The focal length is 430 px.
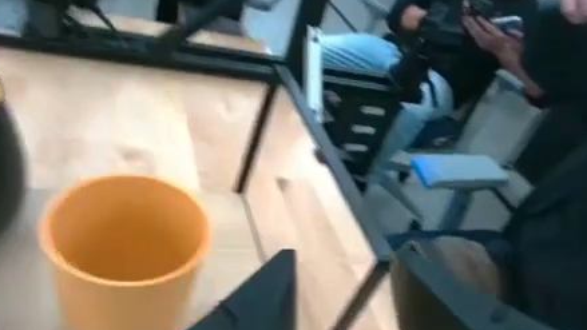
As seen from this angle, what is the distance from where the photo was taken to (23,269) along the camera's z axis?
0.295 metres

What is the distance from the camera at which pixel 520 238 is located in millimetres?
716

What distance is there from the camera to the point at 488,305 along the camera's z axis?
7.1 cm

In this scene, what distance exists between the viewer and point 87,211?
0.237 meters

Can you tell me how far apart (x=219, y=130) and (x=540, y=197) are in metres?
0.537

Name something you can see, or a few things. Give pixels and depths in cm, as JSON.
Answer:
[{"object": "small orange cup", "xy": [126, 259], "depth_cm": 26.3}]

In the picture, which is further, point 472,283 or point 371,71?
point 371,71

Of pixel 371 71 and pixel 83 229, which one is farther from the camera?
pixel 371 71

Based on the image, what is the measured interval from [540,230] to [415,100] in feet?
1.168

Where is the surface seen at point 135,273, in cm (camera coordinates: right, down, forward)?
(-9.8, 6.8, 26.8)

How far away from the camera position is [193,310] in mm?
303

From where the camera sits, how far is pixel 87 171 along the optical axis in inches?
18.08

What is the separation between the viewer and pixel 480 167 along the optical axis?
1135mm

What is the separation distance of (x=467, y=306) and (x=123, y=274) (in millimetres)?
243

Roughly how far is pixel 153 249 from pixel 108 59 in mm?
490

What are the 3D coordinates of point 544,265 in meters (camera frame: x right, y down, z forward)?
(0.392, 0.156, 0.649)

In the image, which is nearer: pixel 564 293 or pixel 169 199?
pixel 169 199

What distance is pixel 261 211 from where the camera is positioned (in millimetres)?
478
